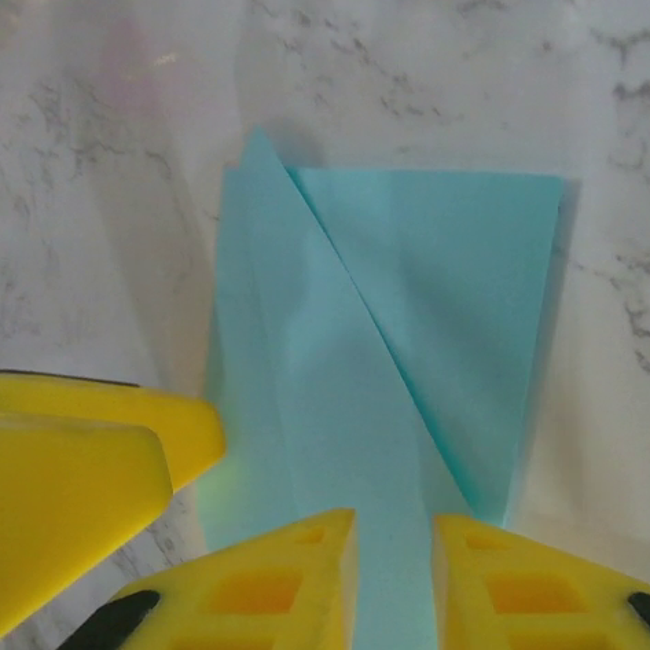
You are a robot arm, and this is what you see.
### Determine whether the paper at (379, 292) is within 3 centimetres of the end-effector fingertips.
No

